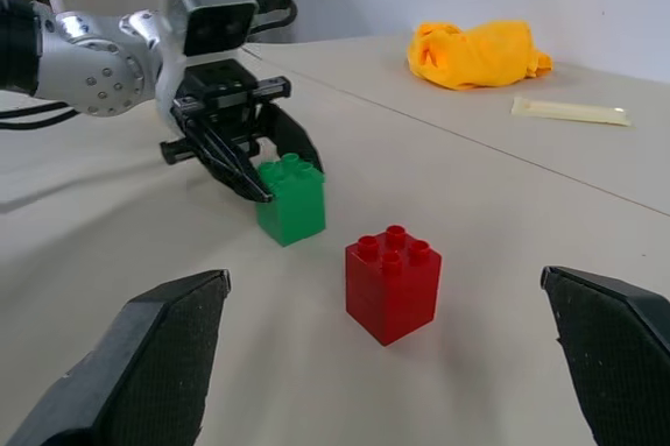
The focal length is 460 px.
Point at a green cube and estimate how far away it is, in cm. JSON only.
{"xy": [294, 217], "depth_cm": 27.7}
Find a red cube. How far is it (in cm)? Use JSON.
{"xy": [392, 269], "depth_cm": 20.1}
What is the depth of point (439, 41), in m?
0.584
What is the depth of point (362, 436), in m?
0.173
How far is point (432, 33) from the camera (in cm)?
60.1
